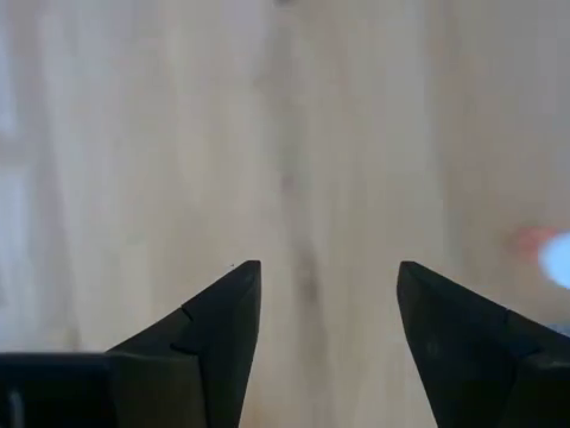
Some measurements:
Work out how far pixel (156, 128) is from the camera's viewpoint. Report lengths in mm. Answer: 354
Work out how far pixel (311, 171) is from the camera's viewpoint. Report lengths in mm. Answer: 269
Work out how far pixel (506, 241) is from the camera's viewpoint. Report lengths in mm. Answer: 236
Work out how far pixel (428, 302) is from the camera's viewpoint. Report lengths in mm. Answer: 83
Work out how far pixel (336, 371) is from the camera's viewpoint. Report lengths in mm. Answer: 272
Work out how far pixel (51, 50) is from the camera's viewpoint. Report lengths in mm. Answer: 384
